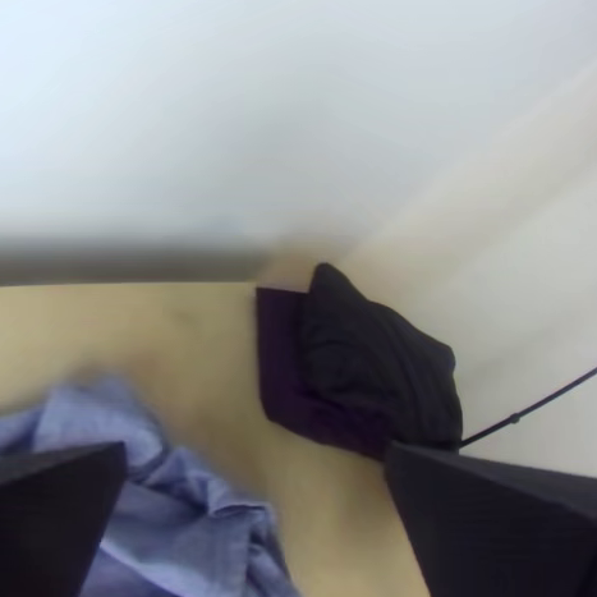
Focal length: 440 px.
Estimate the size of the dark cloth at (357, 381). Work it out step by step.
True span ≈ 20.6 cm
Opposite edges: (345, 278), (367, 455)
Apparent span = sqrt((367 - 345)^2 + (455 - 278)^2) = 178 px
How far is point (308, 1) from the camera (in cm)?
30.9
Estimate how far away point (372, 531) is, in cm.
44.9
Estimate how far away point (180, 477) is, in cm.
29.4
